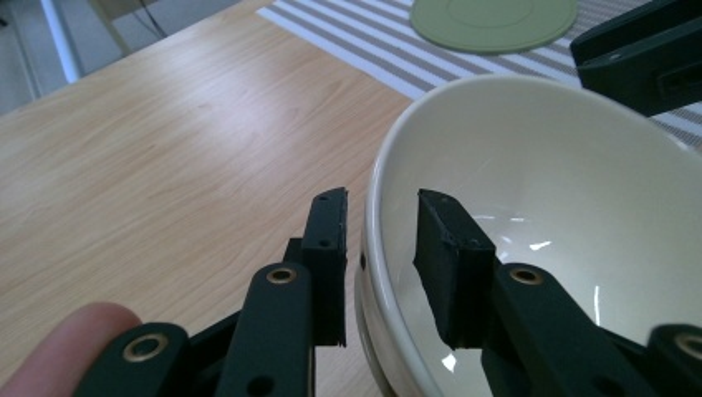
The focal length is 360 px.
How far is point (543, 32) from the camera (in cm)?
32.6
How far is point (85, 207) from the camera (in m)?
0.282
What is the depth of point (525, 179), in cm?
17.1
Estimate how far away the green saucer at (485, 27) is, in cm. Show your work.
Physical span ≈ 14.3 cm
Edges: (413, 26), (568, 26)
Apparent span = 568 - 413 = 155 px
Depth = focal length * physical span / apparent span = 360 * 14.3 / 155 = 33.2 cm
